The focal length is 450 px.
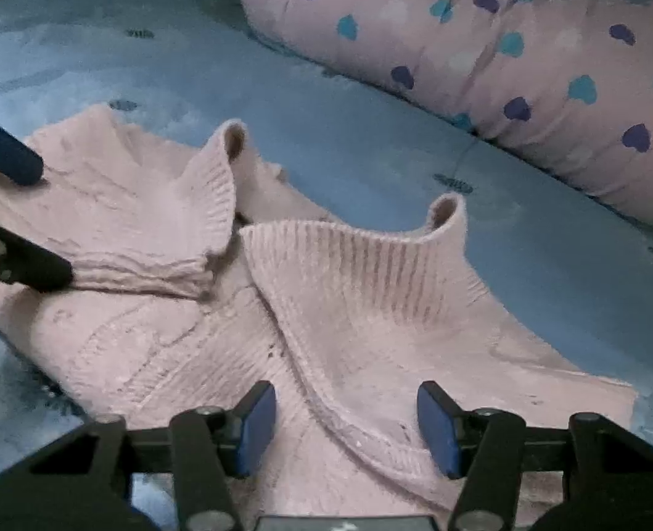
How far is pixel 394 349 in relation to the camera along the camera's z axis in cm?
18.2

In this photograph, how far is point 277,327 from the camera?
169mm

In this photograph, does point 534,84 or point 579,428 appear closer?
point 579,428

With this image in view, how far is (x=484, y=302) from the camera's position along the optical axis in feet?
0.91

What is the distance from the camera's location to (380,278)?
18.3cm

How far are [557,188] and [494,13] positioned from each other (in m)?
0.28

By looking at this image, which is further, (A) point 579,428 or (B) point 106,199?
(B) point 106,199

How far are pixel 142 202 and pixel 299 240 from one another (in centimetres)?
10.2

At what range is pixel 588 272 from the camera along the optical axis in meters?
0.41

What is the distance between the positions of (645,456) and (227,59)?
0.72m

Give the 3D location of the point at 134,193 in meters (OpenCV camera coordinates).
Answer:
(-0.105, -0.040, 0.234)

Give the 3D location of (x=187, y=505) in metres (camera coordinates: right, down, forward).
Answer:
(-0.021, 0.036, 0.061)

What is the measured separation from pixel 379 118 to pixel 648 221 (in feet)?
1.49

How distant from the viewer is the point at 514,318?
0.900 feet

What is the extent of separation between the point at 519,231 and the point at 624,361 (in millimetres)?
188

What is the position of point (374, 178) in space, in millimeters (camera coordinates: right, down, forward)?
(46, -84, 436)

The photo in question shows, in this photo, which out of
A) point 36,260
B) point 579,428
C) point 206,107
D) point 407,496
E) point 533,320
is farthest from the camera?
point 206,107

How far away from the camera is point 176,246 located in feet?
0.60

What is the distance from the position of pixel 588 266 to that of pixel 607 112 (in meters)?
0.26

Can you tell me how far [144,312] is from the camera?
157mm

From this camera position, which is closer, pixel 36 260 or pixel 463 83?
pixel 36 260

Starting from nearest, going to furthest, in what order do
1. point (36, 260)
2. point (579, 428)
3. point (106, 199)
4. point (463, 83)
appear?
1. point (579, 428)
2. point (36, 260)
3. point (106, 199)
4. point (463, 83)

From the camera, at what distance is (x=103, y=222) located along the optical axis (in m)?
0.21
